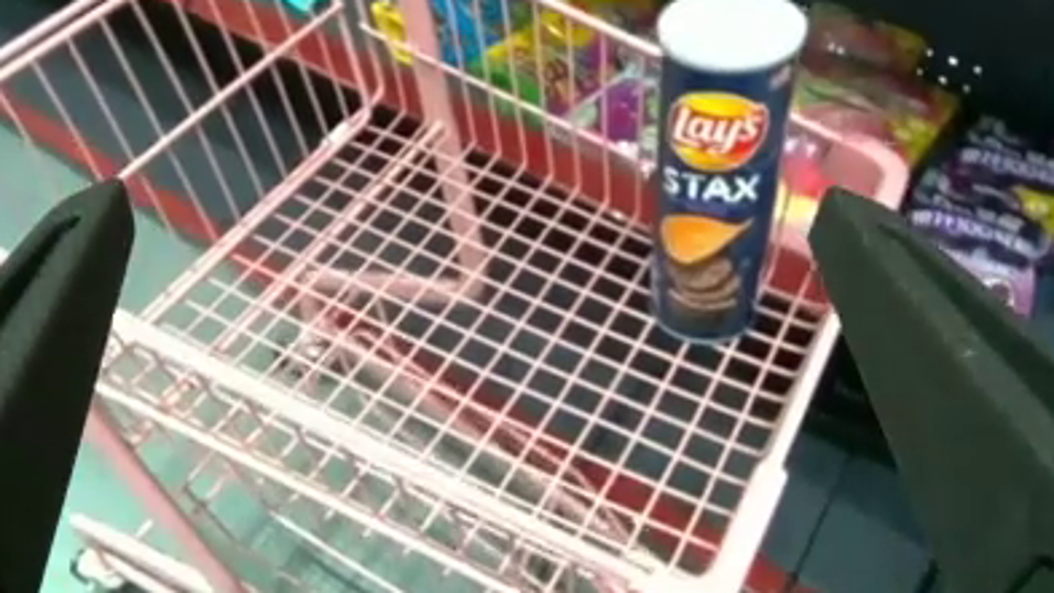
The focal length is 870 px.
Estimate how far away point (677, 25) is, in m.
0.428
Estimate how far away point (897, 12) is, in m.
0.832
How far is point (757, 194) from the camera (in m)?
0.461
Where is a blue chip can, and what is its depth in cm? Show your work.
Position in the image: (720, 159)
Edges: (658, 153), (780, 174)
Size in pixels = √((780 − 658)² + (174 − 153)²) = 124 px
Actual size ≈ 6.4 cm
Depth = focal length × actual size ÷ size in pixels = 870 × 6.4 ÷ 124 = 44.9 cm
